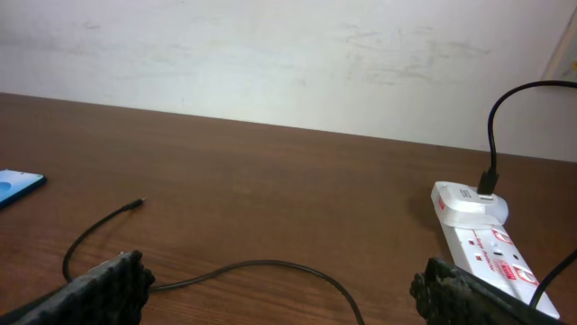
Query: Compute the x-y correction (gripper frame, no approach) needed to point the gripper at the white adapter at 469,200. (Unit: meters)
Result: 0.205 right, then 0.105 down
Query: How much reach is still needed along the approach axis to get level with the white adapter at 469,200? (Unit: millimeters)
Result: 209
